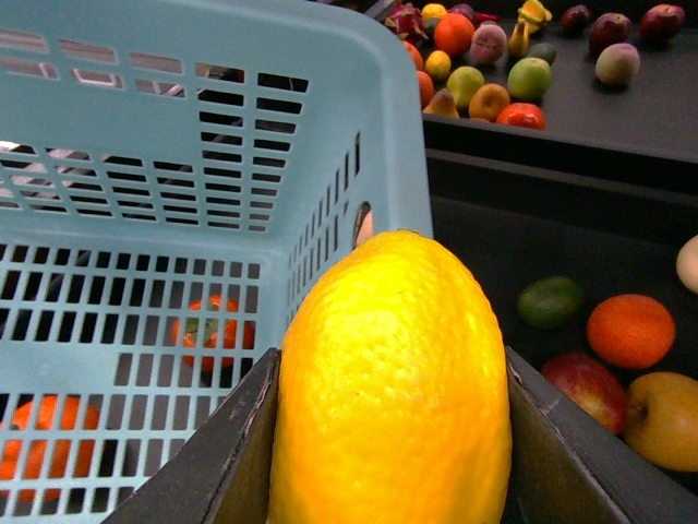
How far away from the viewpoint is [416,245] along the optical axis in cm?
9.6

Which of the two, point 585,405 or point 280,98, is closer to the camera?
point 280,98

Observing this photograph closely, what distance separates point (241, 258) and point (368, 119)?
0.18m

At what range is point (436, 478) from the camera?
7.2cm

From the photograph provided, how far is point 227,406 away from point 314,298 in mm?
26

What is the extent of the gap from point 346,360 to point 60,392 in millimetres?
281

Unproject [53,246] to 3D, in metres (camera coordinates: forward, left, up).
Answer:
(0.309, 0.212, 0.015)

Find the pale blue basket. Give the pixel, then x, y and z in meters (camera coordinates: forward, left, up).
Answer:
(328, 88), at (0.213, 0.010, 0.088)

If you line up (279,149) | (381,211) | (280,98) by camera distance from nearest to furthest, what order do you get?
(381,211)
(280,98)
(279,149)

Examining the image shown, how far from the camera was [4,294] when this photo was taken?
33.5 cm

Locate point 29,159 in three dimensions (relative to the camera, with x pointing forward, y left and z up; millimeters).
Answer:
(243, 180, 61)

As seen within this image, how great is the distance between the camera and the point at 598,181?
584mm

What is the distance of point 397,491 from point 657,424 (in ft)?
1.35

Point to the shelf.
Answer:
(611, 234)

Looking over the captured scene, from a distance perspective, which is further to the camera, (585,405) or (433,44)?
(433,44)

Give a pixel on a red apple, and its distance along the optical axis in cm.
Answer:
(584, 386), 39.1 cm

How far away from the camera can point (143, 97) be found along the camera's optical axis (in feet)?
0.70

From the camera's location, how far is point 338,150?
0.23m

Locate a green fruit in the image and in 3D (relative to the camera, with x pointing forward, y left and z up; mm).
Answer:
(551, 300), at (483, -226, -37)

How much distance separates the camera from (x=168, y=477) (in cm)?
6.3

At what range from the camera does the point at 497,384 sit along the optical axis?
0.08 metres

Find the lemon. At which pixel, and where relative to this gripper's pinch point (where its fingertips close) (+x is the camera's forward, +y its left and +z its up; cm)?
(393, 405), offset (-2.7, 0.0, -0.1)
